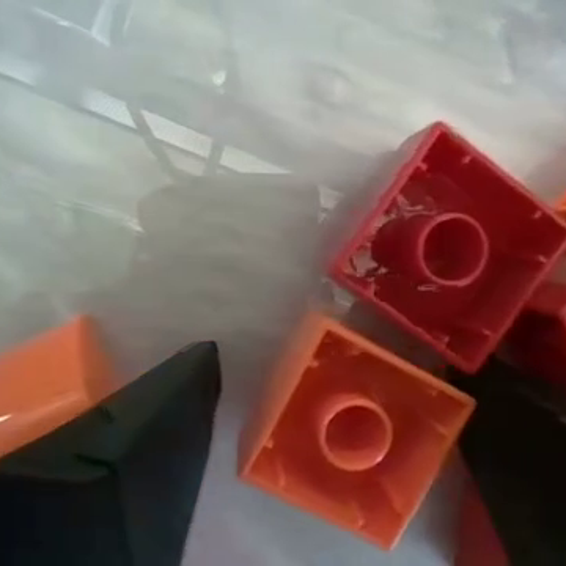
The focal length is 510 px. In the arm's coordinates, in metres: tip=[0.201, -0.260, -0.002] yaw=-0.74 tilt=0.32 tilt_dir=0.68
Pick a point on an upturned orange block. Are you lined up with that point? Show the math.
Upturned orange block: pixel (356, 428)
Spot straight below the gripper: (331, 369)
Offset right in the image ≈ 0.001 m
Offset up in the image ≈ -0.004 m
Image right, in the arm's axes = (cos(yaw), sin(yaw)) = (cos(-0.74), sin(-0.74)) = (0.738, -0.674)
Image up, in the arm's axes = (-sin(yaw), cos(yaw)) = (0.674, 0.738)
Move = offset right · image right + offset up · image up = 0.001 · (0.738, -0.674) + (-0.004) · (0.674, 0.738) = (-0.002, -0.004) m
Goal = tip + move = (0.201, -0.260) + (-0.002, -0.004) = (0.199, -0.264) m
Length of the move = √((-0.002)² + (-0.004)²) = 0.004 m
Lined up (within 0.02 m)? 0.004 < 0.02, so yes
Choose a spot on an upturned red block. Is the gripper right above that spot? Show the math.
Upturned red block: pixel (453, 242)
Spot straight below the gripper: (331, 369)
Offset right in the image ≈ 0.019 m
Offset up in the image ≈ 0.027 m
Image right, in the arm's axes = (cos(yaw), sin(yaw)) = (cos(-0.74), sin(-0.74)) = (0.738, -0.674)
Image up, in the arm's axes = (-sin(yaw), cos(yaw)) = (0.674, 0.738)
Move = offset right · image right + offset up · image up = 0.019 · (0.738, -0.674) + 0.027 · (0.674, 0.738) = (0.032, 0.007) m
Goal = tip + move = (0.201, -0.260) + (0.032, 0.007) = (0.233, -0.253) m
Length of the move = √(0.032² + 0.007²) = 0.033 m
Lined up (within 0.02 m)? 0.033 ≥ 0.02, so no
